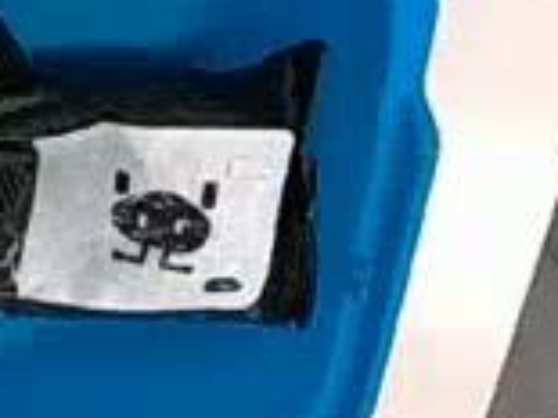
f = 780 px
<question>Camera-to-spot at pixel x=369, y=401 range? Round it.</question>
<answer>24 cm</answer>
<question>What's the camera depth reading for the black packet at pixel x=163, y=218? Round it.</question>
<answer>16 cm</answer>
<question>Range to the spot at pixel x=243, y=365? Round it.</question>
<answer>26 cm</answer>
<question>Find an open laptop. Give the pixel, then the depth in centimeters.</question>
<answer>not visible</answer>
